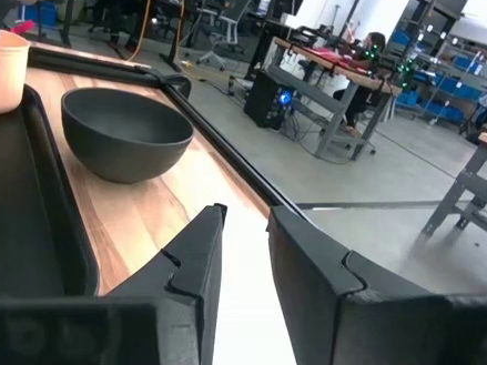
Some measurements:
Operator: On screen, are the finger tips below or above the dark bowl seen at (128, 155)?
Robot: below
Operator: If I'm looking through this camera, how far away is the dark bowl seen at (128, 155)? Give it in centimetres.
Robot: 35.5
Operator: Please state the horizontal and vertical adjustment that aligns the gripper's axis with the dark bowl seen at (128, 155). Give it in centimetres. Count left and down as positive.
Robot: (+10.0, +5.9)
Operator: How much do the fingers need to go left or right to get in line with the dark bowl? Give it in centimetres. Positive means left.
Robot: +10.0
